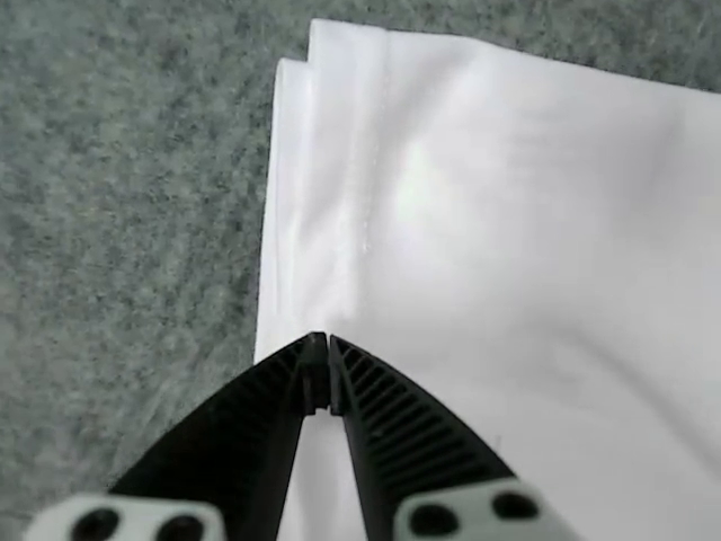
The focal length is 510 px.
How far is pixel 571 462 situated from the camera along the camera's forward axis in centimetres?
14.0

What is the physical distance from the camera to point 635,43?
13.7 cm

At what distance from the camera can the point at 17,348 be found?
5.42 inches

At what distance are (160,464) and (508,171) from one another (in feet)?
0.353

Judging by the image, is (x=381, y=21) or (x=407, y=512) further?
(x=381, y=21)

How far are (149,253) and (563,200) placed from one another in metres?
0.112

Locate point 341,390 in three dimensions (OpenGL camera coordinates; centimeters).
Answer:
(-0.1, -2.7, -11.1)

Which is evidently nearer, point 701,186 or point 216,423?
point 216,423

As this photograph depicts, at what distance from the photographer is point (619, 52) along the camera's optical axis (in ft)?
0.449

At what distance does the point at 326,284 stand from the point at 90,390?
0.229 feet

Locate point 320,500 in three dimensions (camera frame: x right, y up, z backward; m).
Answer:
(-0.007, -0.063, -0.137)

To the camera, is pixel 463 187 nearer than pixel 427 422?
No

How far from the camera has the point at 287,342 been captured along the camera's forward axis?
0.451ft

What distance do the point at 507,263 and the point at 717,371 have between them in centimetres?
6.4

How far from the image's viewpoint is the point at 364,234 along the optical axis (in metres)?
0.136

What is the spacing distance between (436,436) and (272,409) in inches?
1.25

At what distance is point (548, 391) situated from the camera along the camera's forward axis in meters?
0.139

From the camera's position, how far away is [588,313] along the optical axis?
0.139m

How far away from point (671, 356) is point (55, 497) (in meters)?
0.172

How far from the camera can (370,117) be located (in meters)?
0.135

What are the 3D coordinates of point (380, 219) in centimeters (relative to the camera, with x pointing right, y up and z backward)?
(0.9, 1.2, -13.6)
